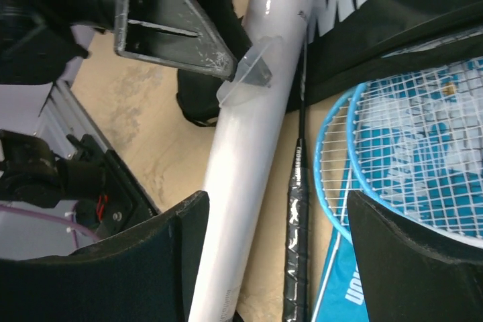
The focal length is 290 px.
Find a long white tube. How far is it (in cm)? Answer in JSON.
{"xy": [249, 125], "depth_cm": 27.0}
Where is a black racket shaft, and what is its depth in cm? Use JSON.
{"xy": [292, 290], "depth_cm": 27.6}
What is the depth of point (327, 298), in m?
0.27
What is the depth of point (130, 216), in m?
0.43
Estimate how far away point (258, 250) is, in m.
0.33
